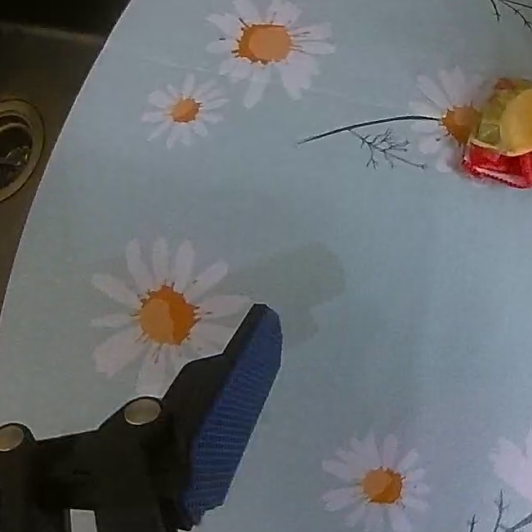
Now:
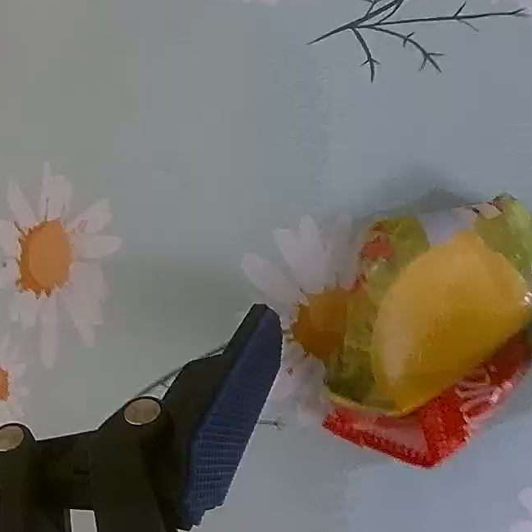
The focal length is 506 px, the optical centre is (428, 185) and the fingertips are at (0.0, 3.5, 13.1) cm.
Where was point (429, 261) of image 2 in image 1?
out of view
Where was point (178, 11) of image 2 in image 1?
out of view
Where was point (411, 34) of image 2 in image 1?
[519, 10]
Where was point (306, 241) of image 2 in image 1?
[456, 79]
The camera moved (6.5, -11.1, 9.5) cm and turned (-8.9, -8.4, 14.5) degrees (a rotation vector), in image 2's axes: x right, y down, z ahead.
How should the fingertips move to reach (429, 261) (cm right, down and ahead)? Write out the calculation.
Same point in image 1: out of view, so can't triangulate
Depth by eye ≈ 11.7 cm
Right of the camera = (x − centre x) × depth ÷ focal length = (429 − 428) × 11.7 ÷ 506 = 0.0 cm
Down from the camera = (y − centre y) × depth ÷ focal length = (261 − 185) × 11.7 ÷ 506 = 1.8 cm
From the fingertips = (right, down, depth) − fingertips = (0.0, 1.8, 11.7) − (0.0, 3.5, 13.1) = (0.0, -1.7, -1.4) cm
Between the fingers? no
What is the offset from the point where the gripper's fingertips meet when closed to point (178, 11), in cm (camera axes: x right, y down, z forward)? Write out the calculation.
Same point in image 1: out of view, so can't triangulate
Depth by eye ≈ 16.2 cm
Right of the camera ≈ -9.2 cm
Down from the camera ≈ -6.4 cm
From the fingertips = (right, down, depth) − fingertips = (-9.2, -6.4, 16.2) − (0.0, 3.5, 13.1) = (-9.2, -9.9, 3.1) cm
Between the fingers? no
